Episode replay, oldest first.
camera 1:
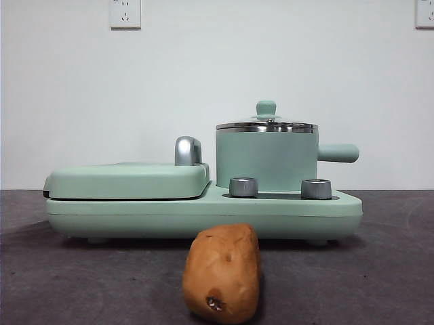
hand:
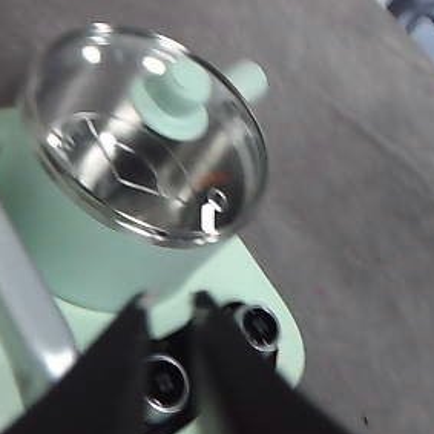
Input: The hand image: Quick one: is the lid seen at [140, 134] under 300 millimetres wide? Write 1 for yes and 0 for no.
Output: 1
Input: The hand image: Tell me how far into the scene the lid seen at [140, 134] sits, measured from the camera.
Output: 396 millimetres.
